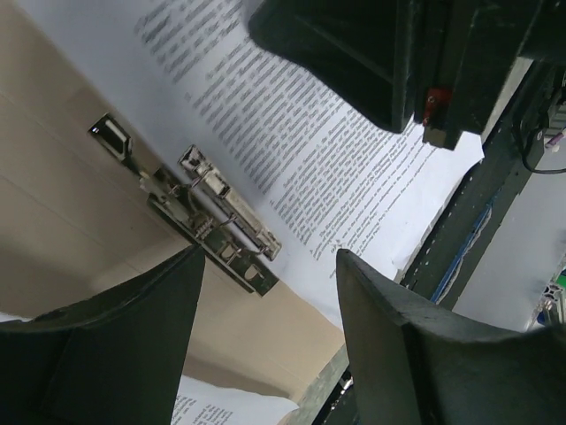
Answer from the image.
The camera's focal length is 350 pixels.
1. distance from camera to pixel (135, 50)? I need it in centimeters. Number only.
12.7
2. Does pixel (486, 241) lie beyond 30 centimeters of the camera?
Yes
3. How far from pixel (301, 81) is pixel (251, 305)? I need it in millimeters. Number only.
125
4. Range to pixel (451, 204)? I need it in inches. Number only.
12.7
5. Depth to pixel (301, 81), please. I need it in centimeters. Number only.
17.6
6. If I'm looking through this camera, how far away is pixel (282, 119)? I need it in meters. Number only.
0.176
